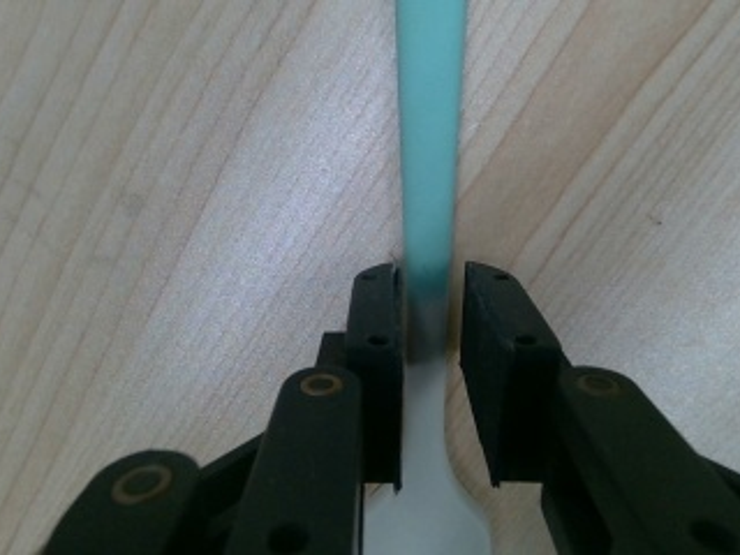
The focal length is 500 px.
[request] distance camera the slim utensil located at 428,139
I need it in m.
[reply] Around 0.104 m.
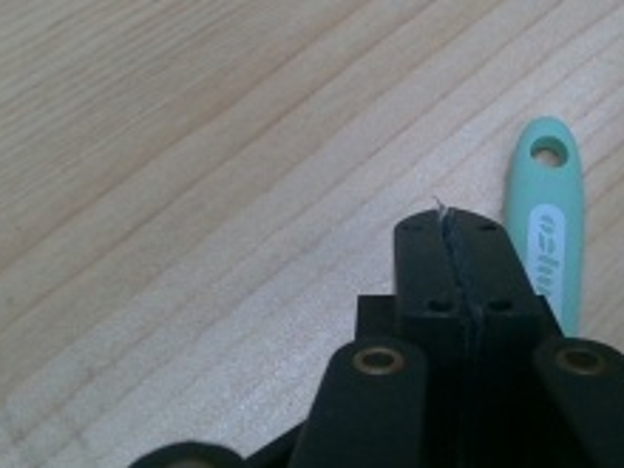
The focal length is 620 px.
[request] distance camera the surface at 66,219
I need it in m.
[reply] Around 0.132 m.
